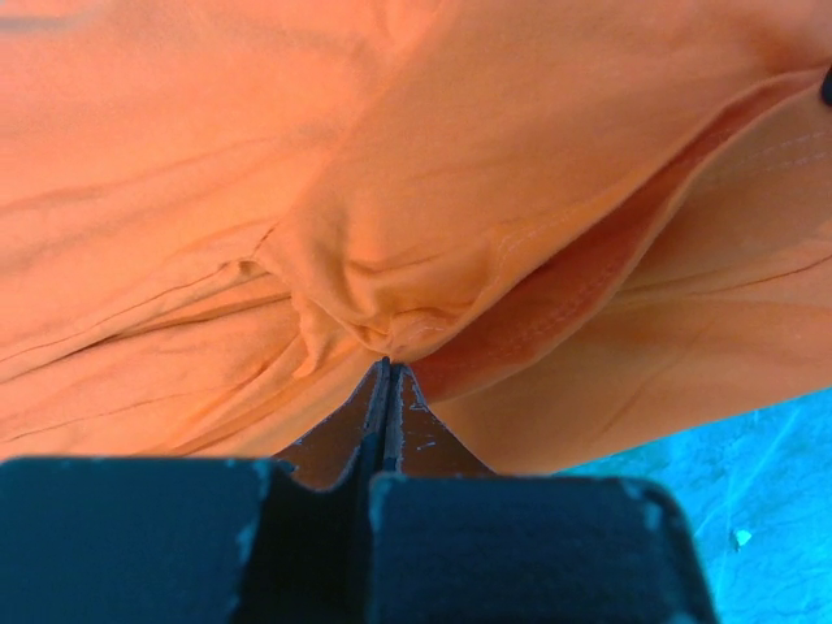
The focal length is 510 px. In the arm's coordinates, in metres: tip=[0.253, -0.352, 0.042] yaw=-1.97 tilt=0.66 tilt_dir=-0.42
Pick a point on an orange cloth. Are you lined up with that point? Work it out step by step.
Orange cloth: at (559, 207)
Spot straight below the gripper: (394, 367)
Offset right in the image ≈ 0.050 m
Offset up in the image ≈ 0.049 m
Image right, in the arm's axes = (cos(yaw), sin(yaw)) = (cos(-1.97), sin(-1.97)) = (-0.389, -0.921)
Image up, in the arm's axes = (-sin(yaw), cos(yaw)) = (0.921, -0.389)
Move = offset right × image right + offset up × image up = 0.050 × (-0.389, -0.921) + 0.049 × (0.921, -0.389) = (0.026, -0.065) m
New position = tip + move = (0.253, -0.352) + (0.026, -0.065) = (0.279, -0.417) m
Distance to move = √(0.026² + (-0.065)²) = 0.070 m
Lined up (within 0.02 m)? 0.070 ≥ 0.02, so no
